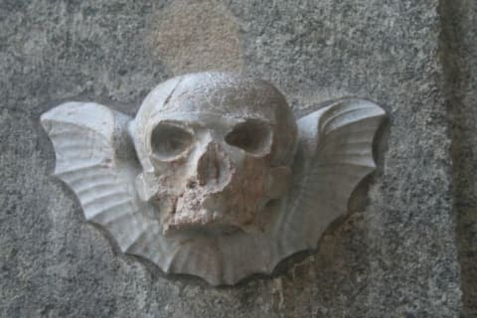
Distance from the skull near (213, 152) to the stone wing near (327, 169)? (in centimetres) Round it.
16cm

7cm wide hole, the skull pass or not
no

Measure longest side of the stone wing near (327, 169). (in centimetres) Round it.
18cm

